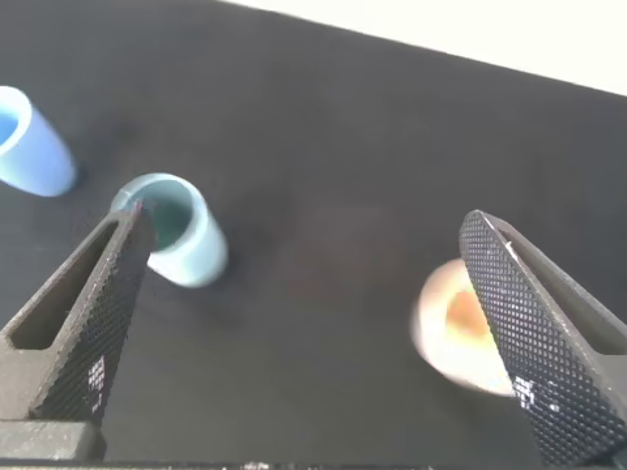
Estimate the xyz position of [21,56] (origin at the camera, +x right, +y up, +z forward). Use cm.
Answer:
(-37.7, 23.1, 51.5)

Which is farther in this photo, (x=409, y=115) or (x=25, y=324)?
(x=409, y=115)

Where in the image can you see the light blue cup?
[3,137]

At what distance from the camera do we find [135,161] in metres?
0.448

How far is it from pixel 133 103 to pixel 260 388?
0.348 meters

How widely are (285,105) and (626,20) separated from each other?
0.394 metres

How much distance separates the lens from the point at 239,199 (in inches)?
16.81

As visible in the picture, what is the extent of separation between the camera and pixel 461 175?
1.430 ft

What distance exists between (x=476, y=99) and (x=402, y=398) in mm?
318

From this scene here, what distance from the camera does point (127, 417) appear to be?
1.152 ft

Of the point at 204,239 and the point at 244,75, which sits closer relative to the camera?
the point at 204,239

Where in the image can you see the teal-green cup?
[173,229]

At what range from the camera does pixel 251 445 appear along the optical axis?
0.343 m

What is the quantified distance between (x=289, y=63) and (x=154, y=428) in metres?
0.405

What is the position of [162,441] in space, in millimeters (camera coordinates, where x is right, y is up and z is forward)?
(-127, -174, 343)

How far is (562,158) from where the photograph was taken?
1.468ft

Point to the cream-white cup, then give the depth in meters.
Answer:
(456,325), 0.310 meters

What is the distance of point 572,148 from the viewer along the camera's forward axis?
0.453 meters

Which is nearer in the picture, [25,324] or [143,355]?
[25,324]

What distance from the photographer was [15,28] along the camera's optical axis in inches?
21.09
